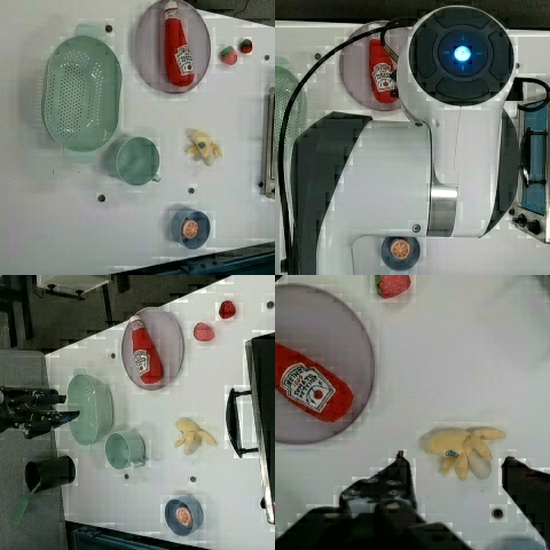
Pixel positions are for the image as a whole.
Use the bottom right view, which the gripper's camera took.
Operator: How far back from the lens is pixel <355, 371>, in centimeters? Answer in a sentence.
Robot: Pixel <355, 371> is at a depth of 57.0 cm.
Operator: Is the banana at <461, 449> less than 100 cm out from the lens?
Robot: yes
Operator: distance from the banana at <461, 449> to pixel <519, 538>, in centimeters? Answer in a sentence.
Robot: The actual distance between the banana at <461, 449> and pixel <519, 538> is close to 17.3 cm.
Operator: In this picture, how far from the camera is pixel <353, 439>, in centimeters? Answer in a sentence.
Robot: Pixel <353, 439> lies at roughly 57.7 cm from the camera.
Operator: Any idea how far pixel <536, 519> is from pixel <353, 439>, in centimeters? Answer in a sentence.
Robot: The real-world distance between pixel <536, 519> and pixel <353, 439> is approximately 44.8 cm.
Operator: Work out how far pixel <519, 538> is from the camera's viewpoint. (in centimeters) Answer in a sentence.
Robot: The camera's distance to pixel <519, 538> comes out to 58.9 cm.
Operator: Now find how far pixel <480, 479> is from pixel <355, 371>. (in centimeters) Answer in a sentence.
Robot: In the real scene, pixel <355, 371> and pixel <480, 479> are separated by 26.8 cm, point to point.
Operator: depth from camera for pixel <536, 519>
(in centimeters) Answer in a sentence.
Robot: The camera depth at pixel <536, 519> is 15.5 cm.
